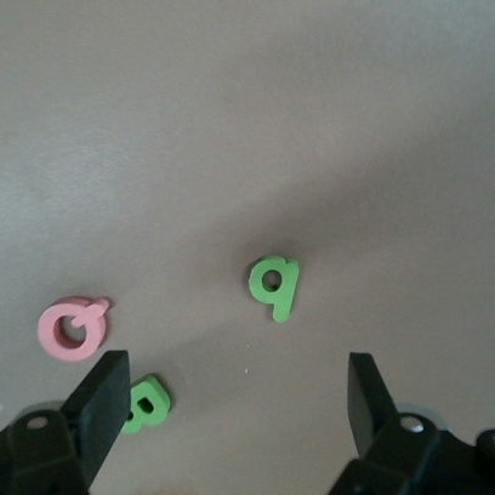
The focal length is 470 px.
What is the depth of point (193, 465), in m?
0.267
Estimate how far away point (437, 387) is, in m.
0.264
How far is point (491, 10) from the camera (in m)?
0.228
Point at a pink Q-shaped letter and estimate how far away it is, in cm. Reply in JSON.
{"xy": [86, 312], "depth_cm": 23.9}
